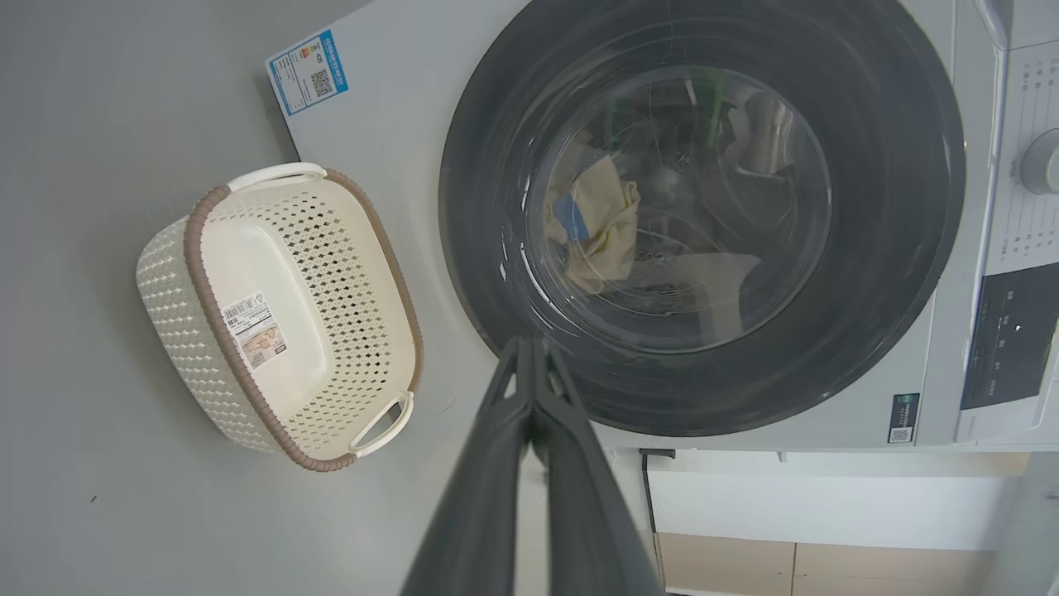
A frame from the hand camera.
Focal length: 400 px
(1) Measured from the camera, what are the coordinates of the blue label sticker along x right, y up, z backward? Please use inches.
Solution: -10.6, 11.4, -19.2
